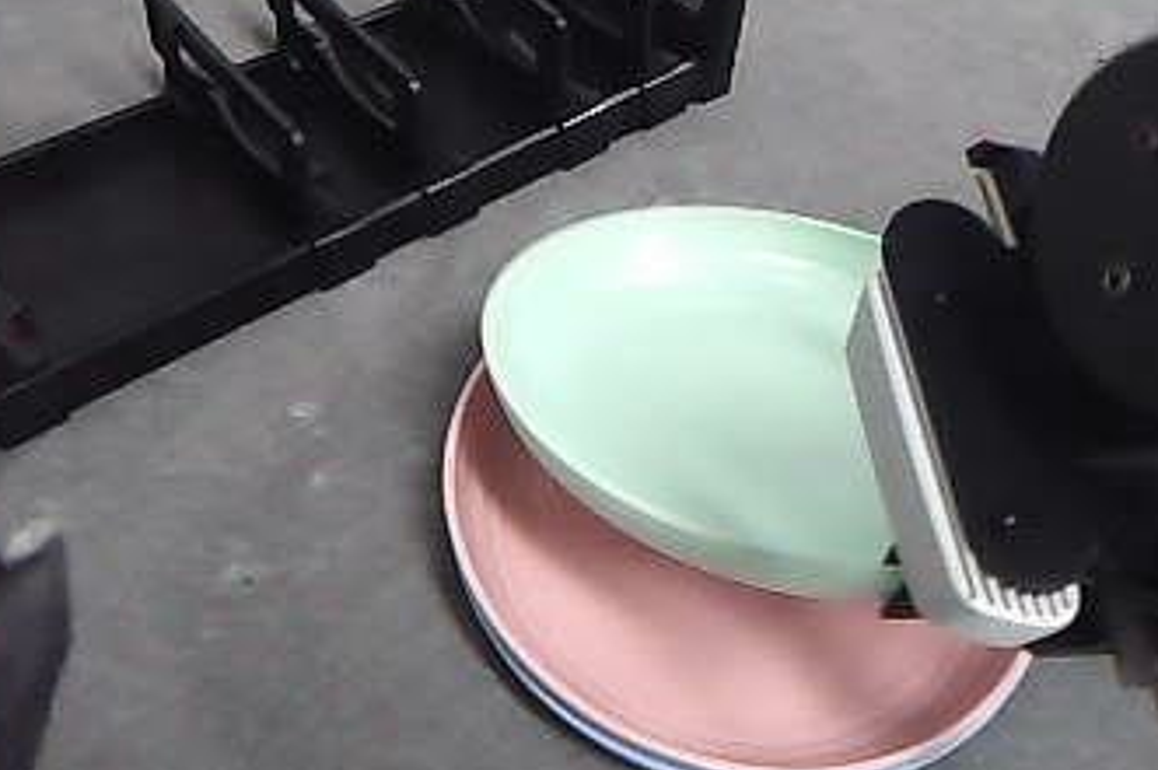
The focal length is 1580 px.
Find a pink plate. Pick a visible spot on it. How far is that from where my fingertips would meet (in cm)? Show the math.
Where the fingertips would meet: at (662, 562), depth ≈ 12.3 cm
Pink plate: at (729, 677), depth ≈ 49.8 cm
Ahead = object depth - fingertip depth = 49.8 - 12.3 = 37.5 cm
Right of the fingertips ≈ 2.4 cm
Down from the fingertips ≈ 12.6 cm
Straight-line distance = √(ahead² + right² + down²) = √(37.5² + 2.4² + 12.6²) = 39.6 cm
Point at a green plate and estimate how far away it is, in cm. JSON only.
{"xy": [666, 344], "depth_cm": 55.6}
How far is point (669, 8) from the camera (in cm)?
68.7
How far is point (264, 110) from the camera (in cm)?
56.3
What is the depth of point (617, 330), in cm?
55.6
